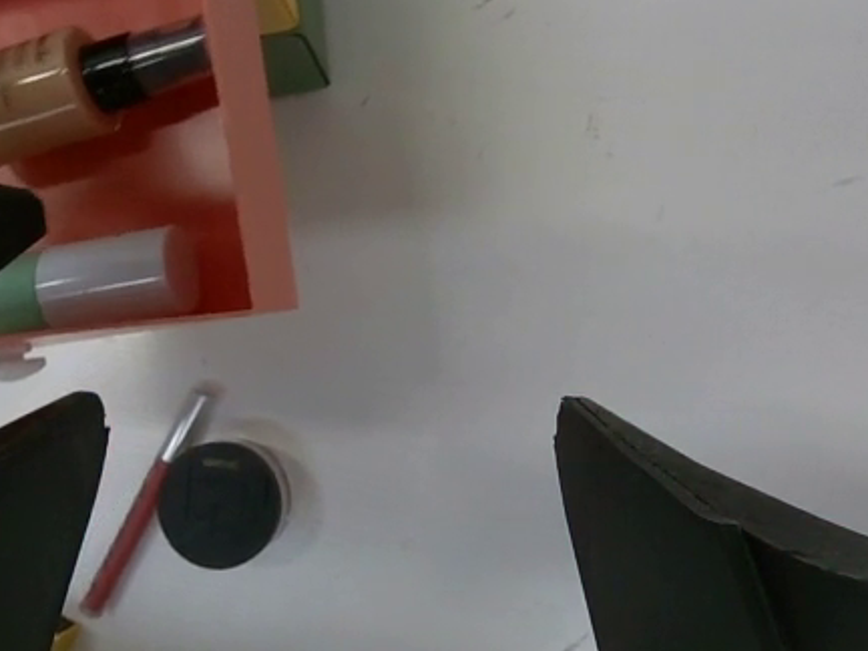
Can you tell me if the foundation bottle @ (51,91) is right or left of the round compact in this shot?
left
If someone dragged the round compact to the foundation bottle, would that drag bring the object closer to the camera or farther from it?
closer
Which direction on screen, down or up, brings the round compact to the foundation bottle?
up
